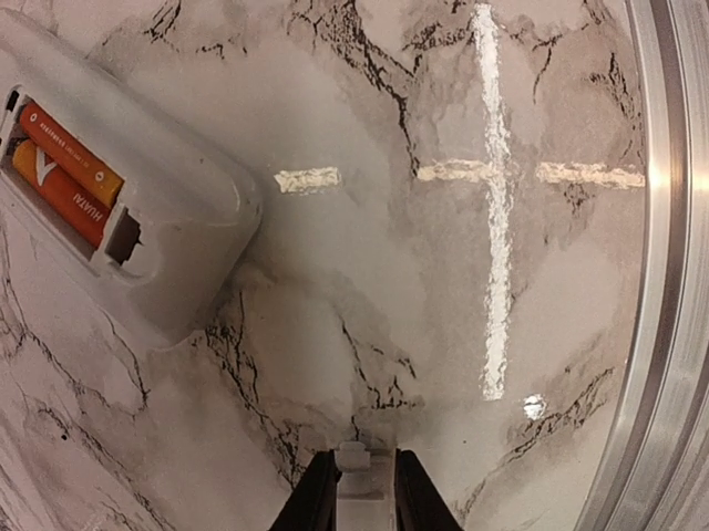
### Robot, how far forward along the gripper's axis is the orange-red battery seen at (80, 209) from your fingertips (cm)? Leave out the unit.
0.6

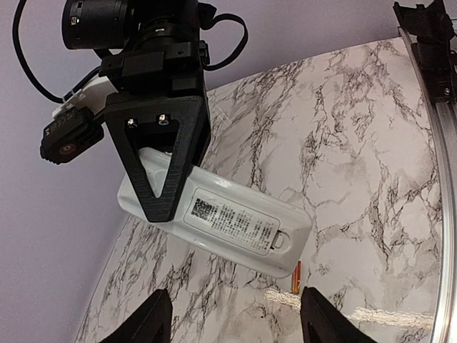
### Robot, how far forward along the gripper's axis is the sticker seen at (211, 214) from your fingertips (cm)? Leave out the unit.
6.0

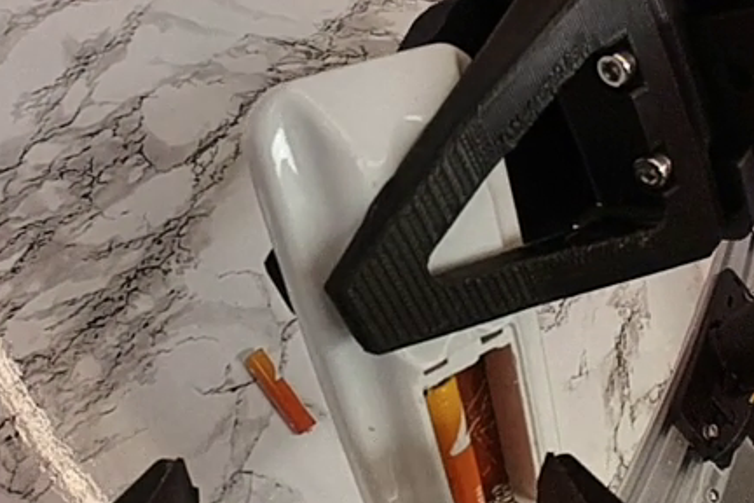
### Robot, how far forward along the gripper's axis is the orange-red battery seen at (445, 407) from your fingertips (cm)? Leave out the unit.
1.8

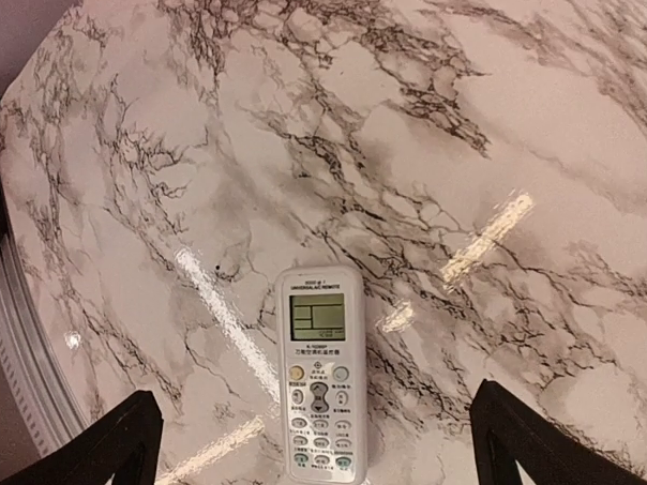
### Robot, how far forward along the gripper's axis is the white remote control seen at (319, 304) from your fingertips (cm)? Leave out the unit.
9.5

